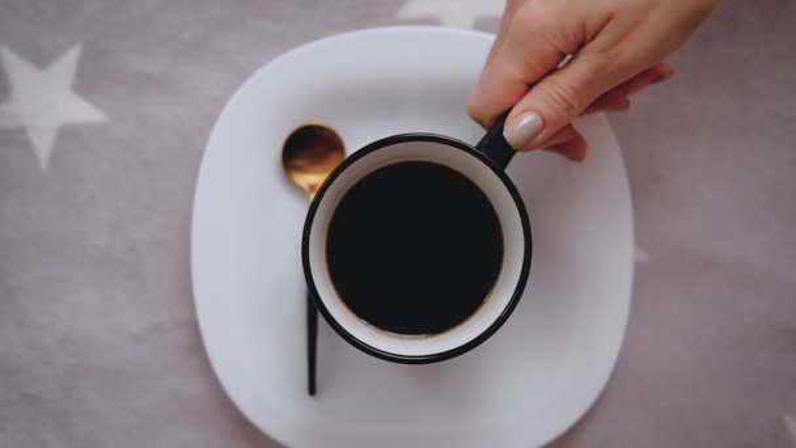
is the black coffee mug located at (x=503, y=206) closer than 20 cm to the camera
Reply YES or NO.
NO
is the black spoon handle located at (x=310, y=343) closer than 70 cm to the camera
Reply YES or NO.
YES
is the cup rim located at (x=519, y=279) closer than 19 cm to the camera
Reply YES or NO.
NO
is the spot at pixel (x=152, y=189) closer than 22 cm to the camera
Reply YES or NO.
NO
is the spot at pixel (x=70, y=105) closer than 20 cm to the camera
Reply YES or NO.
NO
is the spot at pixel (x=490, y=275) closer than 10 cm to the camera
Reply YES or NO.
NO
